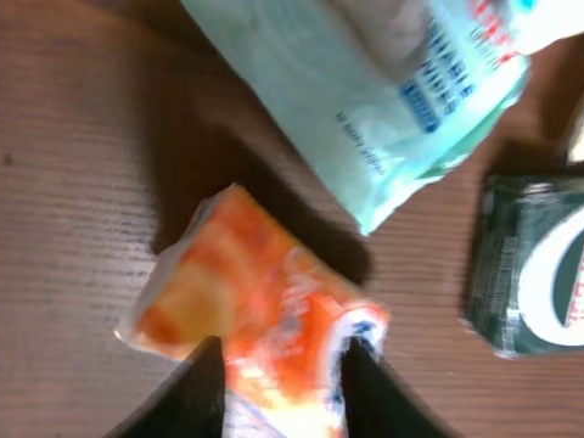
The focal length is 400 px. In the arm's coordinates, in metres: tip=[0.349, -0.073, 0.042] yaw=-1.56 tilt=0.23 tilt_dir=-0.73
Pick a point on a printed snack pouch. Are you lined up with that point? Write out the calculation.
Printed snack pouch: at (241, 287)
Spot straight below the gripper: (268, 326)
Error right in the picture ≈ -0.007 m
Error up in the picture ≈ 0.010 m
Picture right, in the arm's axes = (cos(yaw), sin(yaw)) = (cos(-1.56), sin(-1.56)) = (0.011, -1.000)
Picture up, in the arm's axes = (-sin(yaw), cos(yaw)) = (1.000, 0.011)
Move = error right · picture right + error up · picture up = -0.007 · (0.011, -1.000) + 0.010 · (1.000, 0.011) = (0.010, 0.007) m
New position = tip + move = (0.349, -0.073) + (0.010, 0.007) = (0.359, -0.066) m
Distance to move = √(0.010² + 0.007²) = 0.012 m
Lined up (within 0.02 m)? 0.012 < 0.02, so yes
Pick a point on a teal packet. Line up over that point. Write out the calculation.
Teal packet: at (381, 133)
Spot straight below the gripper: (268, 326)
Error right in the picture ≈ 0.031 m
Error up in the picture ≈ 0.052 m
Picture right, in the arm's axes = (cos(yaw), sin(yaw)) = (cos(-1.56), sin(-1.56)) = (0.011, -1.000)
Picture up, in the arm's axes = (-sin(yaw), cos(yaw)) = (1.000, 0.011)
Move = error right · picture right + error up · picture up = 0.031 · (0.011, -1.000) + 0.052 · (1.000, 0.011) = (0.052, -0.030) m
New position = tip + move = (0.349, -0.073) + (0.052, -0.030) = (0.401, -0.103) m
Distance to move = √(0.052² + (-0.030)²) = 0.060 m
Lined up before moving (within 0.02 m)? 0.060 ≥ 0.02, so no
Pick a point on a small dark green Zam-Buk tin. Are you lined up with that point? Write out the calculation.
Small dark green Zam-Buk tin: at (571, 262)
Spot straight below the gripper: (268, 326)
Error right in the picture ≈ 0.104 m
Error up in the picture ≈ 0.009 m
Picture right, in the arm's axes = (cos(yaw), sin(yaw)) = (cos(-1.56), sin(-1.56)) = (0.011, -1.000)
Picture up, in the arm's axes = (-sin(yaw), cos(yaw)) = (1.000, 0.011)
Move = error right · picture right + error up · picture up = 0.104 · (0.011, -1.000) + 0.009 · (1.000, 0.011) = (0.010, -0.104) m
New position = tip + move = (0.349, -0.073) + (0.010, -0.104) = (0.359, -0.177) m
Distance to move = √(0.010² + (-0.104)²) = 0.104 m
Lined up (within 0.02 m)? 0.104 ≥ 0.02, so no
